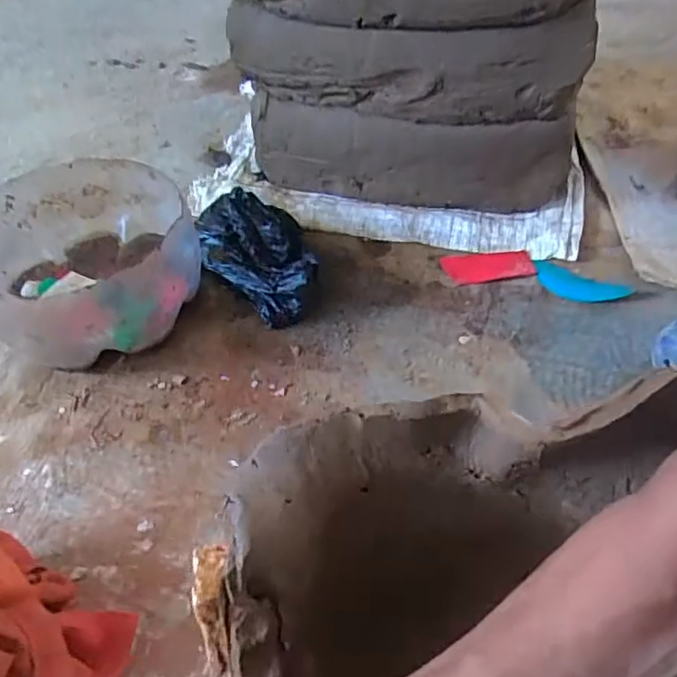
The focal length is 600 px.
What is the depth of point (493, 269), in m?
0.744
